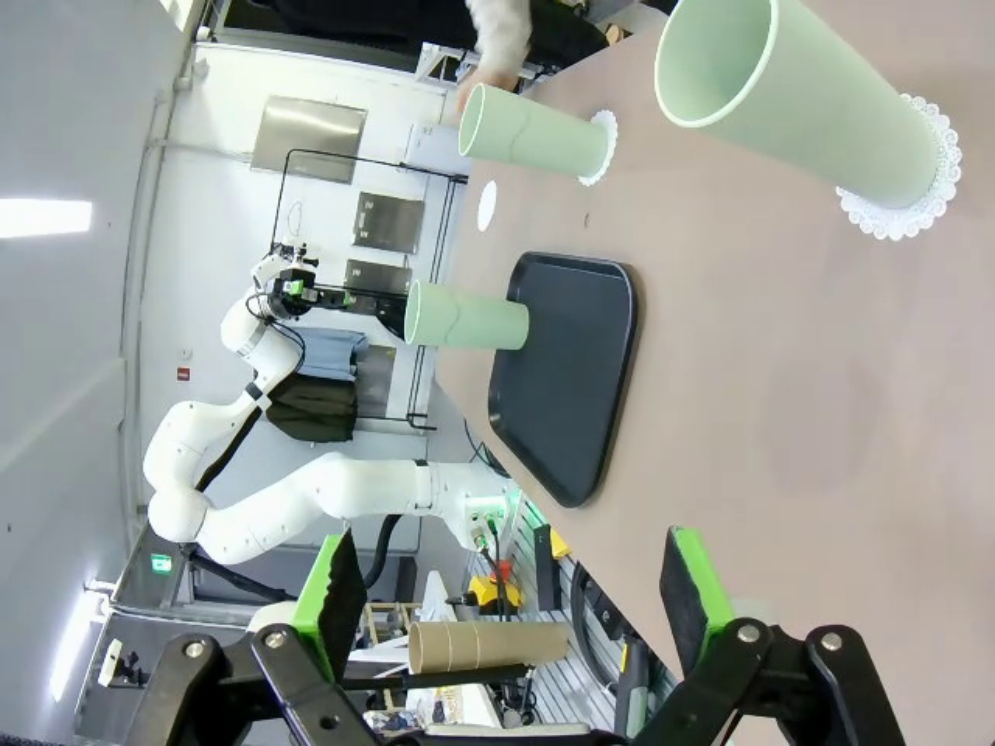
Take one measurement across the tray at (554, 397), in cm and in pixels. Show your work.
Real size ≈ 26.3 cm
Edge pixels: (538, 480), (582, 259)
Apparent size = √((582 - 538)² + (480 - 259)²) = 225 px
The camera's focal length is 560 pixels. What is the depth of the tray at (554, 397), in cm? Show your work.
Distance = focal length · real size / apparent size = 560 · 26.3 / 225 = 65.5 cm
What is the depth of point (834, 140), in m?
0.21
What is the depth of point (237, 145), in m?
3.60
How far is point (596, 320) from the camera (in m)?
0.59
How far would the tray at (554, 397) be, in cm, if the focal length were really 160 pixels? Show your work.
Distance = focal length · real size / apparent size = 160 · 26.3 / 225 = 18.7 cm
